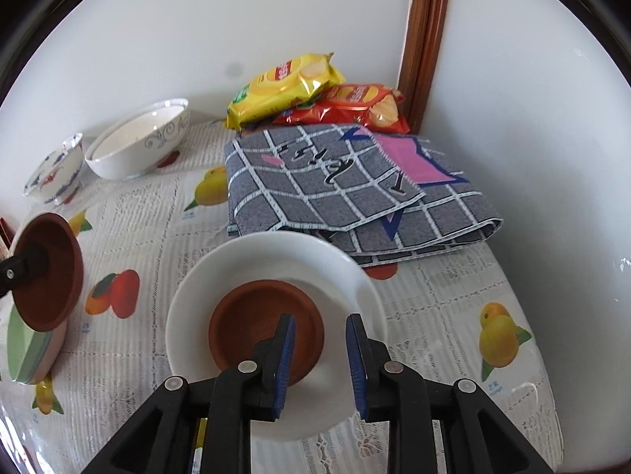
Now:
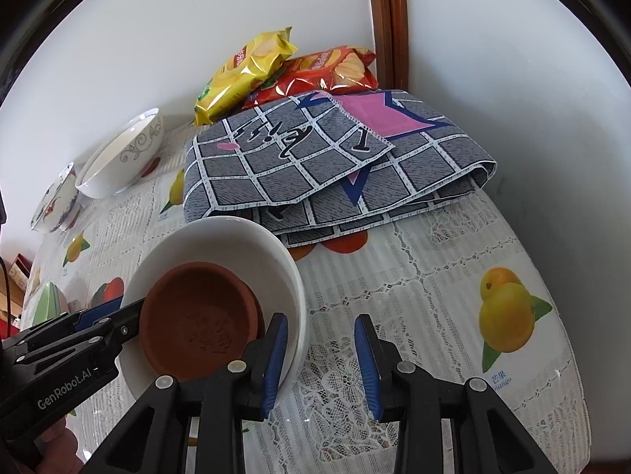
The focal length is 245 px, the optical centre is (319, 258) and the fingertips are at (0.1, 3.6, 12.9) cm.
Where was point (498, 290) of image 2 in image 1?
[493, 319]
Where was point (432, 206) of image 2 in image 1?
[448, 249]
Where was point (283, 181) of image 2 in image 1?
[332, 207]
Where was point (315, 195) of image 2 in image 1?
[361, 226]
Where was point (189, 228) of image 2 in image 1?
[258, 238]
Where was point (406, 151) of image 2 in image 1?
[433, 199]
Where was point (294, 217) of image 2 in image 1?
[342, 243]
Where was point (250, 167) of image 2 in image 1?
[299, 187]
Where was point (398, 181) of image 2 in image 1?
[426, 225]
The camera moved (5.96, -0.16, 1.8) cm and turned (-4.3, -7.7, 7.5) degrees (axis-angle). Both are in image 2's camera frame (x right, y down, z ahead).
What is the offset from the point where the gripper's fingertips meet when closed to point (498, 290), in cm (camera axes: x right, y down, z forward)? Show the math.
Same point in image 1: (493, 319)
Lens distortion: too large to triangulate
Estimated depth: about 14.0 cm
Right of the camera: about 12.8 cm
Down from the camera: about 2.3 cm
Offset = (right, down, depth) - fingertips = (12.8, 2.3, 14.0) - (0.1, 3.6, 12.9) = (12.7, -1.3, 1.1) cm
Between the fingers? no
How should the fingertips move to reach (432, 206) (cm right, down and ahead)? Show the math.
Same point in image 1: (448, 249)
Lens distortion: too large to triangulate
Estimated depth: about 17.2 cm
Right of the camera: about 8.7 cm
Down from the camera: about -4.0 cm
Offset = (right, down, depth) - fingertips = (8.7, -4.0, 17.2) - (0.1, 3.6, 12.9) = (8.6, -7.6, 4.3) cm
Between the fingers? no
